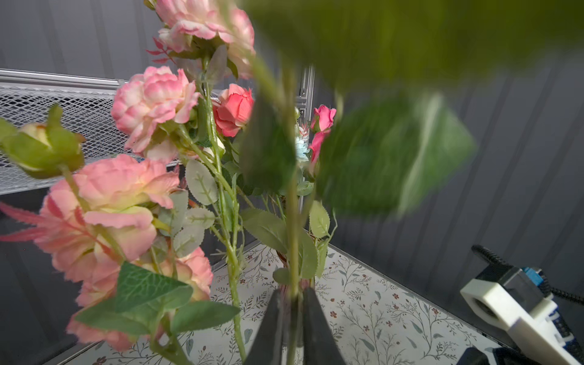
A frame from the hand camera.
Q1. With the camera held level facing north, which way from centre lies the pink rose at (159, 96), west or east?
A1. West

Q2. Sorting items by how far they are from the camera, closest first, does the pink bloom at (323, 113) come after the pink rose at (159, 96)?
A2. Yes

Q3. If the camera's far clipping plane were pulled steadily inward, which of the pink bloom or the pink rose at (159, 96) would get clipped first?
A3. The pink bloom

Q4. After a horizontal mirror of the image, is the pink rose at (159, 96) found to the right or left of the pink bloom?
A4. Right

